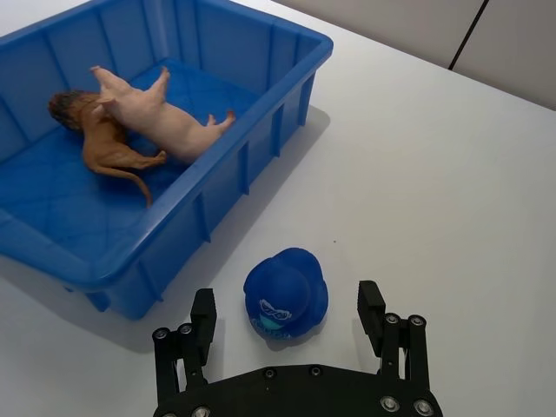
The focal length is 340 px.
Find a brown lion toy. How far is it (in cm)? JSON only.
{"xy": [100, 140], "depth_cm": 22.2}
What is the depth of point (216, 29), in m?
0.291
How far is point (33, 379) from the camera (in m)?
0.167
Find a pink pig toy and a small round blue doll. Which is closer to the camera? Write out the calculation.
Pink pig toy: at (166, 112), depth ≈ 22.4 cm
Small round blue doll: at (286, 293), depth ≈ 16.9 cm
Compare the depths: 16.9 < 22.4
Answer: small round blue doll
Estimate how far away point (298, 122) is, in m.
0.295
